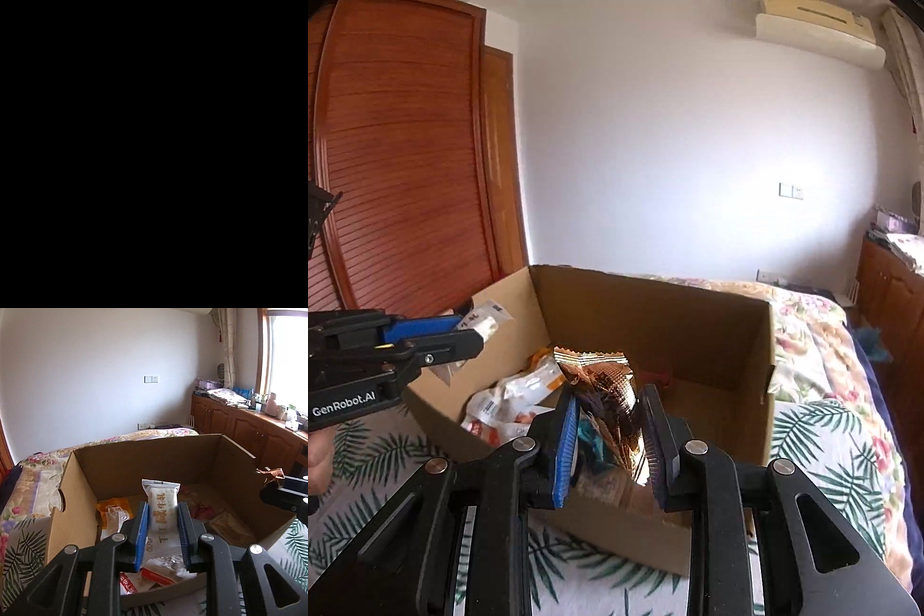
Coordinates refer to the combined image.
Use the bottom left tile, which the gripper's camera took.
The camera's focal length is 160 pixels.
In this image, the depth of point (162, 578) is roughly 16.2 centimeters.
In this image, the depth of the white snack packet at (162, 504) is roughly 11.4 centimeters.
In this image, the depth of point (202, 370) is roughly 185.3 centimeters.
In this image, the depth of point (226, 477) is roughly 31.2 centimeters.
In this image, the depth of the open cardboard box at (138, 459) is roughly 29.4 centimeters.
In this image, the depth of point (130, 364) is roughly 155.6 centimeters.
